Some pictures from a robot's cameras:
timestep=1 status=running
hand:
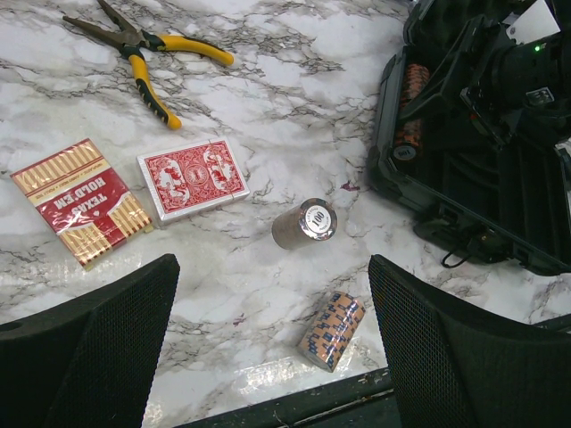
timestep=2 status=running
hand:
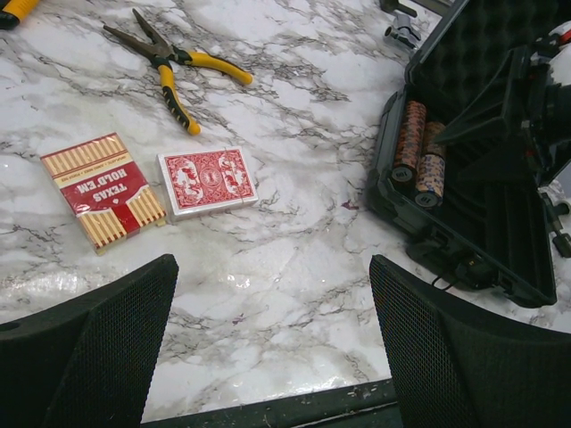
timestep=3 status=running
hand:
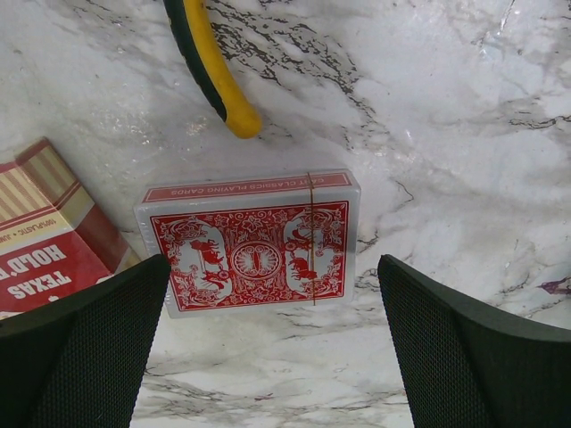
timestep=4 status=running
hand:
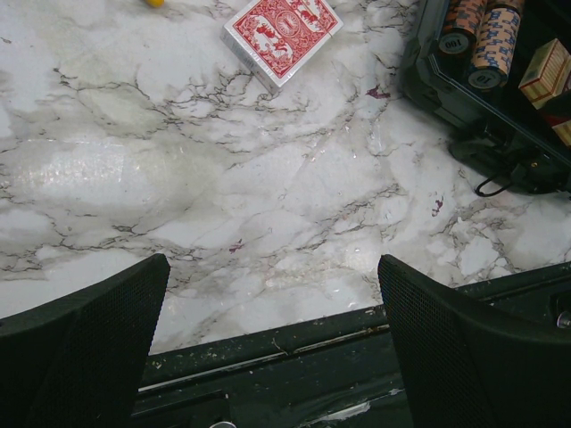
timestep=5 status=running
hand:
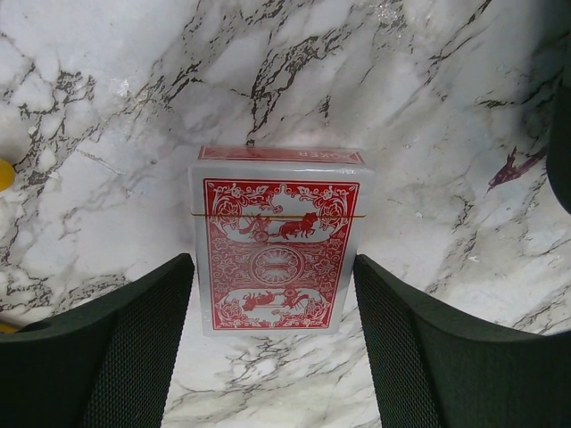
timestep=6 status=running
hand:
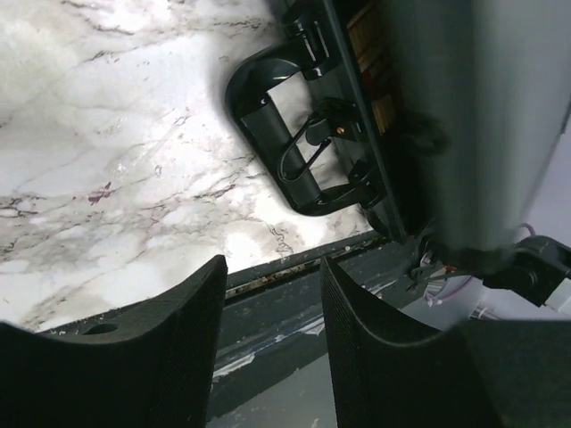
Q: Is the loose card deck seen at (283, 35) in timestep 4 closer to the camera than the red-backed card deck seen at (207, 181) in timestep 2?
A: yes
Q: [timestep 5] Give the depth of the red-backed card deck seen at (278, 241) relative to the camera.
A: 14 centimetres
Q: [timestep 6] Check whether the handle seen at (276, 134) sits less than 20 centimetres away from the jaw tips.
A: yes
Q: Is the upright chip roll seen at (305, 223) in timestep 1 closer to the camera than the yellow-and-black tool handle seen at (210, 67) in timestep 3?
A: no
